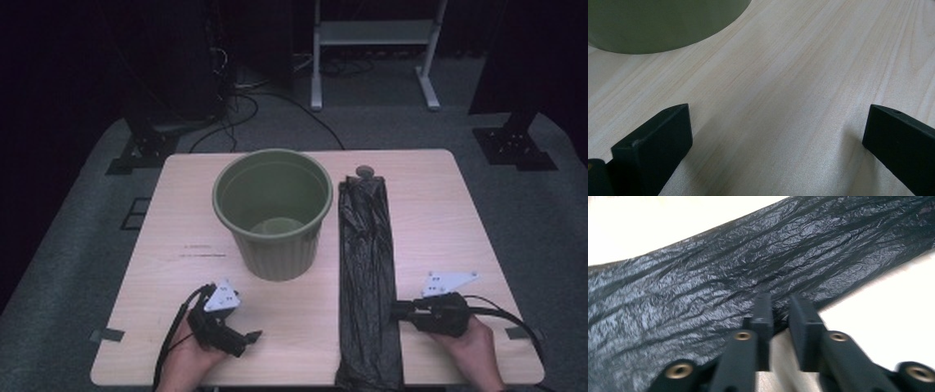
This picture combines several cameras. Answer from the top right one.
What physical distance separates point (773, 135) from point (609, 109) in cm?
10.0

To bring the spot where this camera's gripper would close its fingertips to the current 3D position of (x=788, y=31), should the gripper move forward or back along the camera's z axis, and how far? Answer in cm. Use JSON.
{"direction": "forward", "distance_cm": 2.2}

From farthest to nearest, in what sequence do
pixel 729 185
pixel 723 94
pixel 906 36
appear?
pixel 906 36
pixel 723 94
pixel 729 185

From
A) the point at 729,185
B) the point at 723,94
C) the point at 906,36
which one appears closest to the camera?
the point at 729,185

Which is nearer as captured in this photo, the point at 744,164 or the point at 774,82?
the point at 744,164

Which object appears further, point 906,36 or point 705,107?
point 906,36

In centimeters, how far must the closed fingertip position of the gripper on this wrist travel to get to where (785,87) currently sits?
1.5

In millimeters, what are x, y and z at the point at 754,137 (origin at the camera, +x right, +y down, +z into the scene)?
(-4, 22, 100)

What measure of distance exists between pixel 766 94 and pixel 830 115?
4.0 centimetres

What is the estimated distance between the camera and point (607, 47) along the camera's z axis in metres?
0.122

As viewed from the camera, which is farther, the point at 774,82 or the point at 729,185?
the point at 774,82

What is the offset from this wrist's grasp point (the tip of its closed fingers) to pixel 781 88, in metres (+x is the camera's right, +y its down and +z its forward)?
(0.003, -0.014, 0.000)

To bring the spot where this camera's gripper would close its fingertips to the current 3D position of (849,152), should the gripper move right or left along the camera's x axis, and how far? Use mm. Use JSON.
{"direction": "right", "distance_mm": 38}

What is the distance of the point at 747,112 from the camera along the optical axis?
0.107 meters

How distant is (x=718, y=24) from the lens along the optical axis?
0.130m

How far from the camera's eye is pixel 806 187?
0.291 feet

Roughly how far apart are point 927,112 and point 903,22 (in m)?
0.078

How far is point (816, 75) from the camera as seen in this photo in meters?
0.118

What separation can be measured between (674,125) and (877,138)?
87mm

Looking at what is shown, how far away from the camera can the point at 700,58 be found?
0.408 feet

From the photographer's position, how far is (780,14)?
144 mm

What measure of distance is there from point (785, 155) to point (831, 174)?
25 mm

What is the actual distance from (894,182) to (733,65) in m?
0.114

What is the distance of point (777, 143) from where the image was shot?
99mm

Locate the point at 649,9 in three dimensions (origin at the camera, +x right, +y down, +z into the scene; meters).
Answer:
(-0.062, -0.049, 0.098)

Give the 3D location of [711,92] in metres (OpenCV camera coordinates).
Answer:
(-0.032, -0.003, 0.112)

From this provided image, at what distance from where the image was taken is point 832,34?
134mm
